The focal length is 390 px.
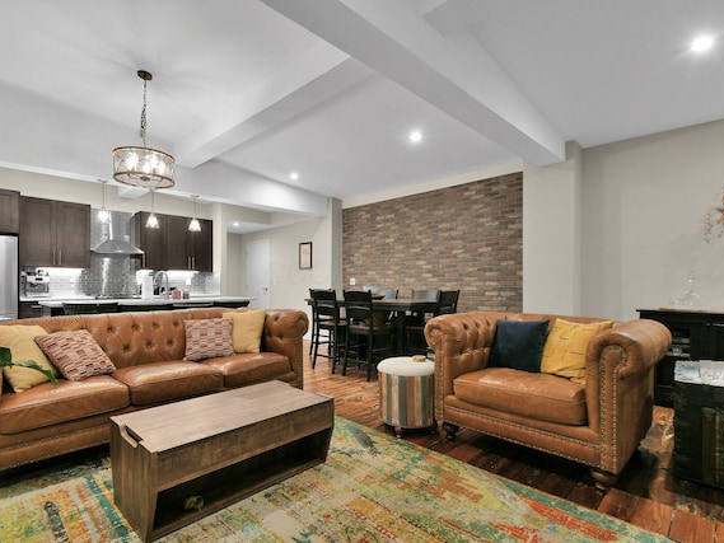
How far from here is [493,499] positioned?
2.03m

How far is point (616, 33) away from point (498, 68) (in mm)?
798

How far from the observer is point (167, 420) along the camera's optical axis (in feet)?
6.26

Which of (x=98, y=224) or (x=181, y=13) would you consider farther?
(x=98, y=224)

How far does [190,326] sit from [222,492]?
1.62 m

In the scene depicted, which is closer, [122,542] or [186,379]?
[122,542]

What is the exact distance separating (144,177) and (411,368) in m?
2.96

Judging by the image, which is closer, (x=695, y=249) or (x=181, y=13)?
(x=181, y=13)

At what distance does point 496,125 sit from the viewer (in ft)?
11.3

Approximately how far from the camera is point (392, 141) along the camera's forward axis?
4858mm

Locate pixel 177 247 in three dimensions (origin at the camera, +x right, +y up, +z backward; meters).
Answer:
(-3.27, 0.43, -6.81)

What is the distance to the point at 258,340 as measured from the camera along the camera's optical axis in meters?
3.47

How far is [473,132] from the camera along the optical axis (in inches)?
178

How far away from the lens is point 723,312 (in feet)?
11.1

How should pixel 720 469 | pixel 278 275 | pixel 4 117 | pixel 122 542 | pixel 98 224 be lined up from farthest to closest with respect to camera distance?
pixel 278 275, pixel 98 224, pixel 4 117, pixel 720 469, pixel 122 542

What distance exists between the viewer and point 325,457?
2338 millimetres

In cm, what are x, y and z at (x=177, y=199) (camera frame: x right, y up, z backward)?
(-338, 132, -702)

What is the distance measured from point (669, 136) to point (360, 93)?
310cm

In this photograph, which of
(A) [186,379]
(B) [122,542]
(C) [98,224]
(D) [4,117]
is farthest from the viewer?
(C) [98,224]

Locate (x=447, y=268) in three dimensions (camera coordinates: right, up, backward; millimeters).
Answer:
(1245, 35, -5844)

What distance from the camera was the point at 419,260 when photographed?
6183mm

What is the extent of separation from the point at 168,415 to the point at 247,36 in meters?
2.81

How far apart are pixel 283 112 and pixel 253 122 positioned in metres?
0.41
